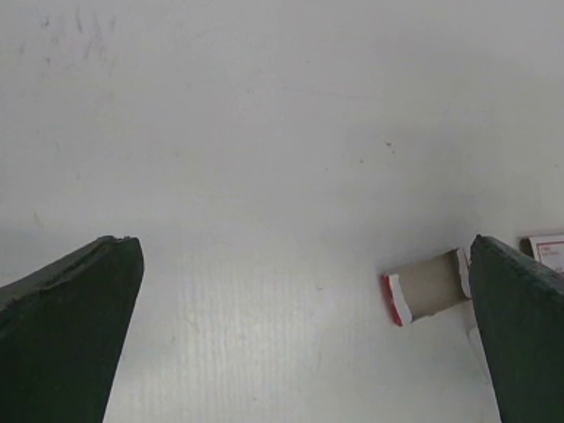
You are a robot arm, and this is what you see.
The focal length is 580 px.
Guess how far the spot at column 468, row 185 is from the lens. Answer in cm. 45.3 cm
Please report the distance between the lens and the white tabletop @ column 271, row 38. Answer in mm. 407 mm
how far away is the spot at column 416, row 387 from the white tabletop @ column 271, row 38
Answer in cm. 27.0 cm
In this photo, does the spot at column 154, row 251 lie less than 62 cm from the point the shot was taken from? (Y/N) Y
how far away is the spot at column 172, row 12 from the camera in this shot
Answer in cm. 38.2 cm
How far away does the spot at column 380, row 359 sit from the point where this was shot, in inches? 16.0 in
